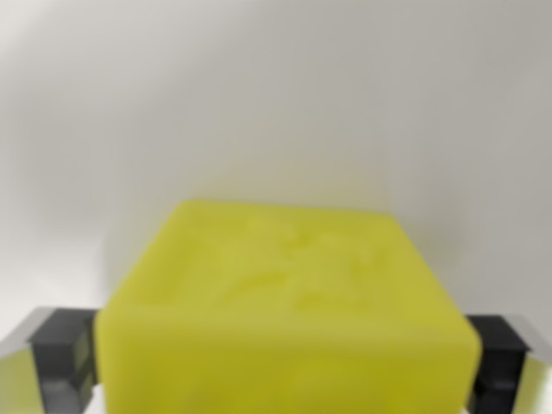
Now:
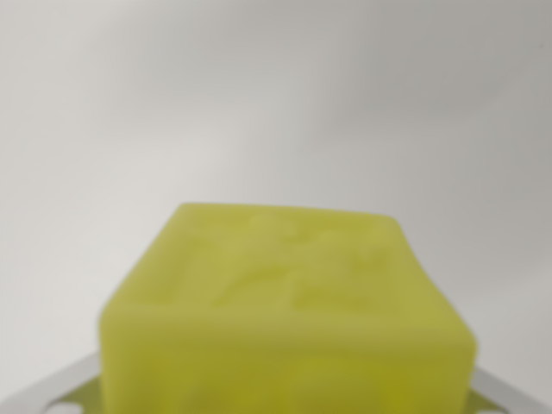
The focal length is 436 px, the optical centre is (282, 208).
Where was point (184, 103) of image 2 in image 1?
[74, 129]
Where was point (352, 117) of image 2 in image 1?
[416, 158]
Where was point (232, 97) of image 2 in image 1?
[173, 117]
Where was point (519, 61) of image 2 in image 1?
out of view
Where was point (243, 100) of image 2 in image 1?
[197, 124]
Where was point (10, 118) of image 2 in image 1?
out of view
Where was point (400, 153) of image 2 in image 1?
[508, 226]
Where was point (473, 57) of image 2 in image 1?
out of view
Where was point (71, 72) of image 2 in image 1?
out of view
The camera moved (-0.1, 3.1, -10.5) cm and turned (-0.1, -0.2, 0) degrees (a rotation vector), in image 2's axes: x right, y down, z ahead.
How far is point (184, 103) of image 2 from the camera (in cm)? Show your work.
In image 1: (74, 129)
Lens distortion: small
With the camera's turn undone = (74, 129) rotated by (0.1, 0.2, 0) degrees = (76, 128)
Shift in x = 76 - 184 = -108 px
Pixels from centre = 76 - 282 = -206 px
Depth = (focal length · move right - pixels from centre · move ahead) / shift = (436 · (-0.1) - (-206) · (-10.5)) / (-108) = (-43.6 - 2163) / (-108) = -2206.6 / (-108) = 20.4 cm
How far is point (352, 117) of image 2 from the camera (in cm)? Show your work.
In image 1: (416, 158)
Lens distortion: small
With the camera's turn undone = (416, 158) rotated by (0.1, 0.2, 0) degrees = (418, 157)
Shift in x = 418 - 352 = 66 px
Pixels from centre = 418 - 282 = 136 px
Depth = (focal length · move right - pixels from centre · move ahead) / shift = (436 · (-0.1) - 136 · (-10.5)) / 66 = (-43.6 - (-1428)) / 66 = 1384.4 / 66 = 21.0 cm
